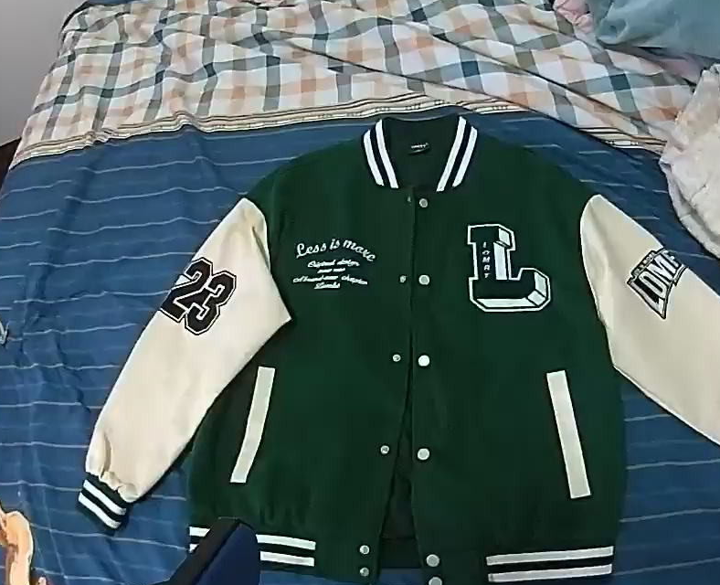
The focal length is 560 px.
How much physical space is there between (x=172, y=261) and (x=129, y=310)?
82 mm

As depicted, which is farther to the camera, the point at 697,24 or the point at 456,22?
the point at 456,22

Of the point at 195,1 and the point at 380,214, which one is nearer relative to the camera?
the point at 380,214

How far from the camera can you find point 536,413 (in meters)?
0.524

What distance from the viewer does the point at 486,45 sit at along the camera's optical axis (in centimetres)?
74.5

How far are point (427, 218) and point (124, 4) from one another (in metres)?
0.867

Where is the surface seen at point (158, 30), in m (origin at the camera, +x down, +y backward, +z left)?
(-0.481, -0.920, 0.399)

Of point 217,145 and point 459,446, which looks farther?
point 217,145

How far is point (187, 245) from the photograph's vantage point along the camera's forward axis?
0.704 m

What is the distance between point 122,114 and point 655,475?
0.916 m

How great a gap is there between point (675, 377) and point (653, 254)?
15.0 centimetres

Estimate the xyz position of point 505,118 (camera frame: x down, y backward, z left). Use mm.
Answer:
(-239, -720, -187)

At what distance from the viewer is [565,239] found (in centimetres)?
60.8

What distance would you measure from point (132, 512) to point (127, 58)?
0.765 m

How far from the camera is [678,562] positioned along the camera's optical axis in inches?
16.76

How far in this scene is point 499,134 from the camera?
0.708m

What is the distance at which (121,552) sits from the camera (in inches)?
20.59

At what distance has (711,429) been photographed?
48.2cm

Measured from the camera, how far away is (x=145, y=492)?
21.52 inches

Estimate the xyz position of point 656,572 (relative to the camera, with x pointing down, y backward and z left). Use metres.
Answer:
(0.265, -0.426, -0.269)

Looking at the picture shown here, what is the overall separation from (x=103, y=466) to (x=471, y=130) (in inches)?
23.48
